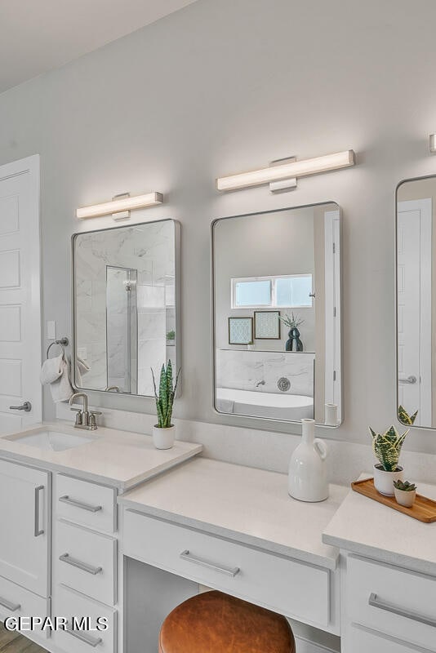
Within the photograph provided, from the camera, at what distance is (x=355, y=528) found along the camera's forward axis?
1062 mm

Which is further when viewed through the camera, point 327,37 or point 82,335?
point 82,335

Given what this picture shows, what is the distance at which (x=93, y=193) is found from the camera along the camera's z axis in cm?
225

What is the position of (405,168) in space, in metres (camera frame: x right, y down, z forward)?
(0.63, -0.53, 1.41)

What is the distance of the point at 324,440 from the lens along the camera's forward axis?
5.11 ft

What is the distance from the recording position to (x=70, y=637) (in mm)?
1565

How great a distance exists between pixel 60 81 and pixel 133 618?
266 centimetres

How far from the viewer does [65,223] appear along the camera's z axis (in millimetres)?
2377

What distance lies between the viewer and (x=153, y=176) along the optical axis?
79.6 inches

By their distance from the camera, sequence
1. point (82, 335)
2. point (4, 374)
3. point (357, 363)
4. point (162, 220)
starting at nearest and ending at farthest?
point (357, 363) → point (162, 220) → point (82, 335) → point (4, 374)

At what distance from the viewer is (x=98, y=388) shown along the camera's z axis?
2.21m

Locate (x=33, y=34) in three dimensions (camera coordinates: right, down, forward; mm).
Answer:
(-931, -1470, 2104)

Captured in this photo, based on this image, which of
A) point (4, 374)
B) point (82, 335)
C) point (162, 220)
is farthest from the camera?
point (4, 374)

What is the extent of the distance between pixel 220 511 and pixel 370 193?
1187 millimetres

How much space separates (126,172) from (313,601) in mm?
1955

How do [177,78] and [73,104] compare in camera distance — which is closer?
[177,78]

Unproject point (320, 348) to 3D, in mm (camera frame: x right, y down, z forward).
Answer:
(382, 84, 1556)

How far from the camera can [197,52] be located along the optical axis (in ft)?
6.15

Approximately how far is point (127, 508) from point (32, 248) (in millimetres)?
1761

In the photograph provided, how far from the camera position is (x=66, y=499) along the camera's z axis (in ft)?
5.21

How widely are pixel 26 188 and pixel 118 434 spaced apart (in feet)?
5.36

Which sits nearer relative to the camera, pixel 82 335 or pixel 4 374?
pixel 82 335

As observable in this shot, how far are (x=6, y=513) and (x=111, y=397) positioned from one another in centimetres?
68
